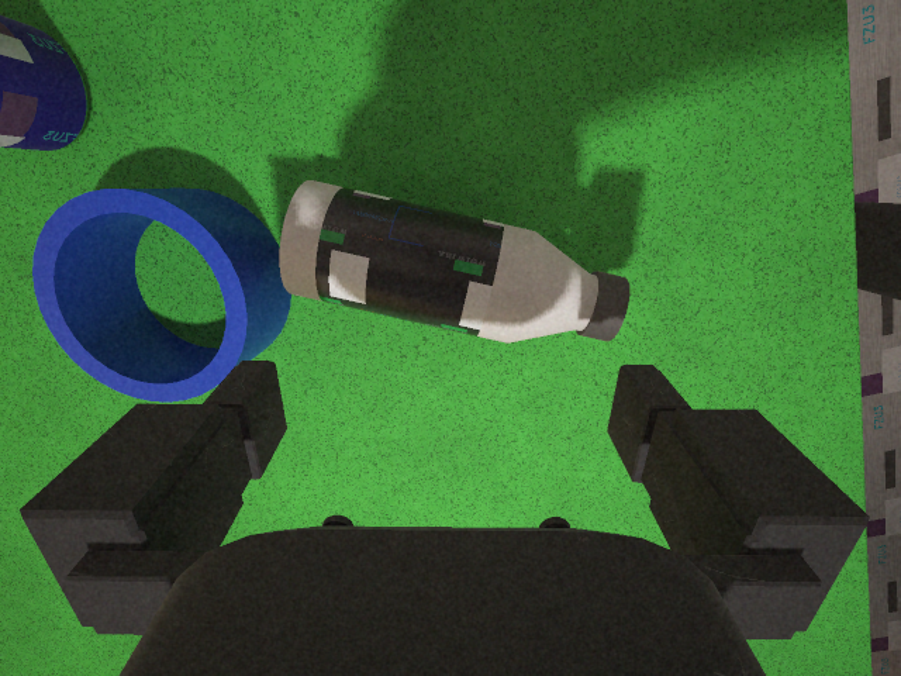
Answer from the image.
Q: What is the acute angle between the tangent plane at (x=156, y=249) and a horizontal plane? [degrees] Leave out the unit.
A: 0
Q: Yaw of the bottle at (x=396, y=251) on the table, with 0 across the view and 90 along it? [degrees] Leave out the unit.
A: 12
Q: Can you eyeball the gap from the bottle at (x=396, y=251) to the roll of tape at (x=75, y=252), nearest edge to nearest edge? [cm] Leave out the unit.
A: 1.4
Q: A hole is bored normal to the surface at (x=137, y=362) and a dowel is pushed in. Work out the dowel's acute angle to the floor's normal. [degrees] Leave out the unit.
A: 90
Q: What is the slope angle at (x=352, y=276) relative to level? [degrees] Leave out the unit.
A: 14
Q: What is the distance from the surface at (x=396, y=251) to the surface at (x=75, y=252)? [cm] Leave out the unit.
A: 14.6
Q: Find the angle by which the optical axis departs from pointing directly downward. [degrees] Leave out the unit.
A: 19
